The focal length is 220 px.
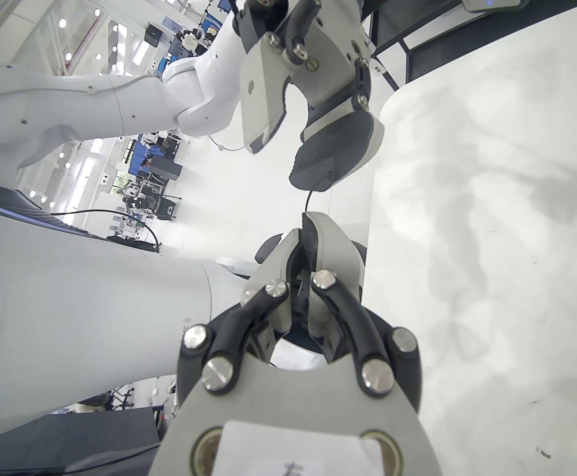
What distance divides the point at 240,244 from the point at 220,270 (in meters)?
1.753

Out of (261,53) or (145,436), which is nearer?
(261,53)

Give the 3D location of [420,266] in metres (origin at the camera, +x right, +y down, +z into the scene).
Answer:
(0.167, 0.049, 0.277)

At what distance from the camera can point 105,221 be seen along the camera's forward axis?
3404 millimetres

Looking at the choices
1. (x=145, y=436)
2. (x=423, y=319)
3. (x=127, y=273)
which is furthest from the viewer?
(x=145, y=436)

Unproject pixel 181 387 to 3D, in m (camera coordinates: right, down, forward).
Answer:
(-0.032, 0.047, 0.061)

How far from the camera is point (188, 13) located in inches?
146.27

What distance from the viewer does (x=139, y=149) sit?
372.7 centimetres

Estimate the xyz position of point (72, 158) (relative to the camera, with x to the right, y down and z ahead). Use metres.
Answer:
(-4.040, -1.280, 3.698)

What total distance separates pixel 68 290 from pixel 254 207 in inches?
75.12

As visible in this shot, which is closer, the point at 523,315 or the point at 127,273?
the point at 523,315

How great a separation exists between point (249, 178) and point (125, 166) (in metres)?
3.034

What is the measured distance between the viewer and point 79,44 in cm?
336.2

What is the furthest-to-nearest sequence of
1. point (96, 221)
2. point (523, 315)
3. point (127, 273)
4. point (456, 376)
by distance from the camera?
point (96, 221)
point (127, 273)
point (456, 376)
point (523, 315)

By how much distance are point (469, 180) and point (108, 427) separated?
3436 mm

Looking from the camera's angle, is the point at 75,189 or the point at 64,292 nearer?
the point at 64,292

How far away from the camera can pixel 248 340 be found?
6.9 cm

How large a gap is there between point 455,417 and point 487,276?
0.494ft

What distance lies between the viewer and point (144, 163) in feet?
12.369

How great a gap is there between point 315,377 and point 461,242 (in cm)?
27.3

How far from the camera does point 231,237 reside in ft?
7.564

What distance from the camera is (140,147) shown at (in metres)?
3.729

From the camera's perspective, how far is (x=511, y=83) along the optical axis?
247mm
